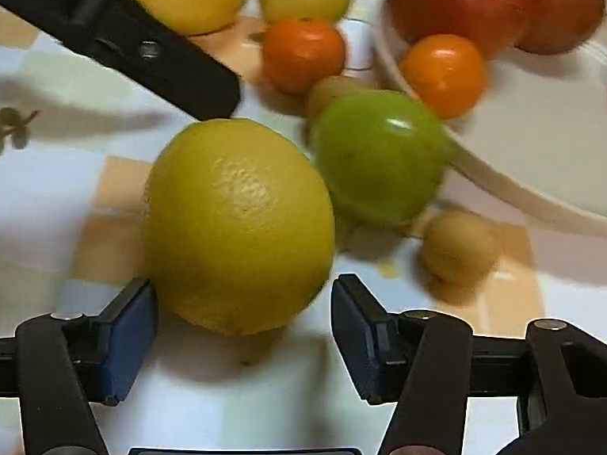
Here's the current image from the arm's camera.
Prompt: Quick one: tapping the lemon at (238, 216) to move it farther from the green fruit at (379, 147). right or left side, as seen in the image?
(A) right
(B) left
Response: A

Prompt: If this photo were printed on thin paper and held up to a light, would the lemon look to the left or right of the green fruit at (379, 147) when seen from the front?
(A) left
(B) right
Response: A

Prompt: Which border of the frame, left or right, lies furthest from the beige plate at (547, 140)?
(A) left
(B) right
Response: A

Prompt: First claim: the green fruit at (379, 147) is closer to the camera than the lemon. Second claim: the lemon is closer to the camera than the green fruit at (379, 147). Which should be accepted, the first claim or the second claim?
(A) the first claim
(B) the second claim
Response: B

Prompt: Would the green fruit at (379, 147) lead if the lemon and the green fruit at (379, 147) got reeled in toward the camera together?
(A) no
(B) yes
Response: A

